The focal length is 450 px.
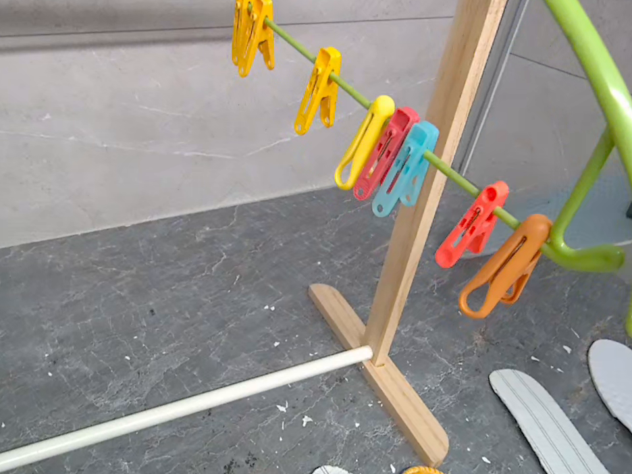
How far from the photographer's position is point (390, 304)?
1.369 ft

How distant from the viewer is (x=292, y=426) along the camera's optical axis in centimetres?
39.5

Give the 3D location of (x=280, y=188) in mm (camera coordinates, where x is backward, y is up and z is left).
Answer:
(-751, 71, 64)

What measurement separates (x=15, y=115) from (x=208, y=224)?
0.265m

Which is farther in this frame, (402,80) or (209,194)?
(402,80)

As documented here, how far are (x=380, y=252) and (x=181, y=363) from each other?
0.316 m

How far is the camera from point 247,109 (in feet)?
2.157

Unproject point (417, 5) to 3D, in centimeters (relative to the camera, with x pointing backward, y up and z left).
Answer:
(-73.5, 31.4, -14.0)

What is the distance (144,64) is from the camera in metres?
0.550

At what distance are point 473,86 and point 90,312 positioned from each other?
15.98 inches

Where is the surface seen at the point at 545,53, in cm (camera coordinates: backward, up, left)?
(-78.9, 25.7, -33.9)

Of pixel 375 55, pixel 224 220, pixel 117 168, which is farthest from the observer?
pixel 375 55

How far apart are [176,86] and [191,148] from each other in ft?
0.265

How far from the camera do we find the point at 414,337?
0.513 m

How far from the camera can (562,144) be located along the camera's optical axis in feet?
2.576

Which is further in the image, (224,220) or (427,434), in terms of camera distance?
(224,220)

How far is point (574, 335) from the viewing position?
560 millimetres

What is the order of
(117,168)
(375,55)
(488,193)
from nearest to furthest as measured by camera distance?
(488,193) < (117,168) < (375,55)

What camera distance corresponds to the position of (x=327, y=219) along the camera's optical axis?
0.681m

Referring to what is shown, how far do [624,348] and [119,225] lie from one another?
633 mm

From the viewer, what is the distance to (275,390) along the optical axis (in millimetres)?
423

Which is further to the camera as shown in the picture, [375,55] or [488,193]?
[375,55]

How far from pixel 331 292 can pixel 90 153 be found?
34.7cm
